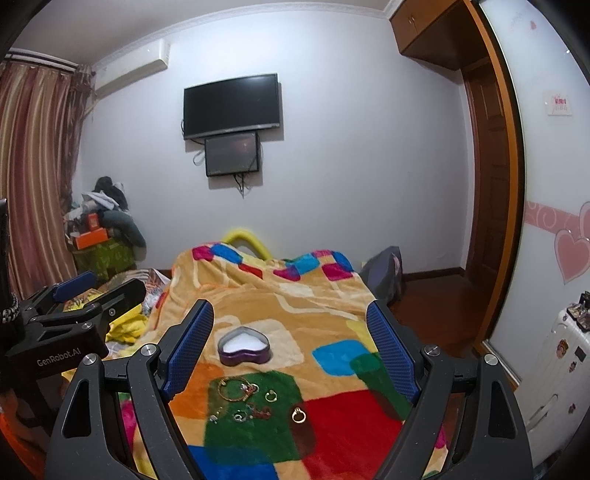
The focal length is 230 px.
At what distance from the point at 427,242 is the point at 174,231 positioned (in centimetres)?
217.1

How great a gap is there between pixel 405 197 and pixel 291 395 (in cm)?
175.0

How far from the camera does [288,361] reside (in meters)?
0.39

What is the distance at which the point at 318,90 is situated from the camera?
1.42 metres

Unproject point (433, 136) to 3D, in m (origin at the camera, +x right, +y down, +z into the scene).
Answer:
(1.229, -0.914, 1.478)

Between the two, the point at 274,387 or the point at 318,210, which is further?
the point at 318,210

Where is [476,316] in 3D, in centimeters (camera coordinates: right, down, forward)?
(140.5, 53.8, 118.9)

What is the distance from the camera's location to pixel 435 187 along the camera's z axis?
1.60 m

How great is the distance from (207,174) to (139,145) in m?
0.76

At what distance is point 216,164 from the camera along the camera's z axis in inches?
59.52

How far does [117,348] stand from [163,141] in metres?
1.60

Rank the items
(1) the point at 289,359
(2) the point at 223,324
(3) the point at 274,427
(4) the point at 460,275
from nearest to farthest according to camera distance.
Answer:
1. (3) the point at 274,427
2. (1) the point at 289,359
3. (2) the point at 223,324
4. (4) the point at 460,275

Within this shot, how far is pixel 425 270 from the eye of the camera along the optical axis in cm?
182.6

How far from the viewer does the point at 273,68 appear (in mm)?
1368

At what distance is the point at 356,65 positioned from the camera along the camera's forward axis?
1.34m

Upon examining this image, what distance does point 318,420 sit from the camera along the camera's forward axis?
9.77 inches

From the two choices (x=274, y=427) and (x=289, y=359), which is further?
(x=289, y=359)
